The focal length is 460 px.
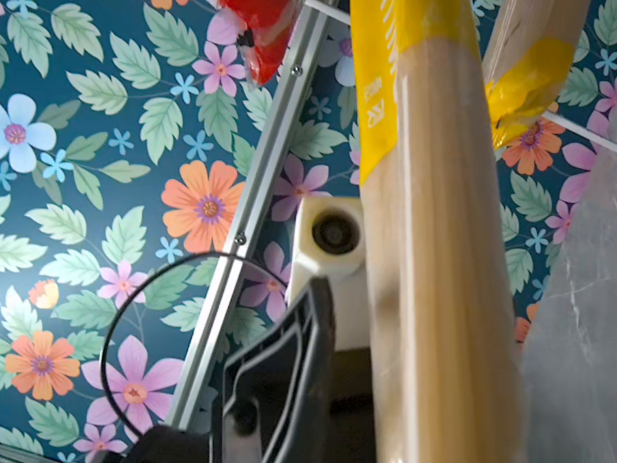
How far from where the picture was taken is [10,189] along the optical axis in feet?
2.38

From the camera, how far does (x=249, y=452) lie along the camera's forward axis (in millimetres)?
157

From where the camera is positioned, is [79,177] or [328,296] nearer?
[328,296]

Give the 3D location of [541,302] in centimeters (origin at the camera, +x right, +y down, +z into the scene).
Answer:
(28.9, 8.4, 51.7)

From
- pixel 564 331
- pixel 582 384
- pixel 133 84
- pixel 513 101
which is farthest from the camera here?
pixel 133 84

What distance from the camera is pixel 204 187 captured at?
678mm

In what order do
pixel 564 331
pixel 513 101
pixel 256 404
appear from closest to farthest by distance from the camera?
pixel 256 404, pixel 513 101, pixel 564 331

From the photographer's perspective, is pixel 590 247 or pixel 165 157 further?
pixel 165 157

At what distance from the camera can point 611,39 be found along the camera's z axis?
54.7 centimetres

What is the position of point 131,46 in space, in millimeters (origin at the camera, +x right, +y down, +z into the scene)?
(-205, -217, 676)

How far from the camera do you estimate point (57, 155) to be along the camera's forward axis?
2.328 feet

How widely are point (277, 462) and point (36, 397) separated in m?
0.72

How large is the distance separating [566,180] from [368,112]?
0.58 meters

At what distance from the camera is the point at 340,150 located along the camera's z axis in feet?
2.10

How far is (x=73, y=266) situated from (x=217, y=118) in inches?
10.33

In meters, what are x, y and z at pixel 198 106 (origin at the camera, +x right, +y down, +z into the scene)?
(-0.128, -0.151, 0.668)

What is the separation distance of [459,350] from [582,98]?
0.64m

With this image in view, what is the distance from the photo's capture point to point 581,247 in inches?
17.96

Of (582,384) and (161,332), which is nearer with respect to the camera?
(582,384)

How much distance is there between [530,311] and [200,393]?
1.544 feet

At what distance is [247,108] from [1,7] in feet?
0.98

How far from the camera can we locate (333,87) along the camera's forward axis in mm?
631

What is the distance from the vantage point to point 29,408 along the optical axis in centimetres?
75.4
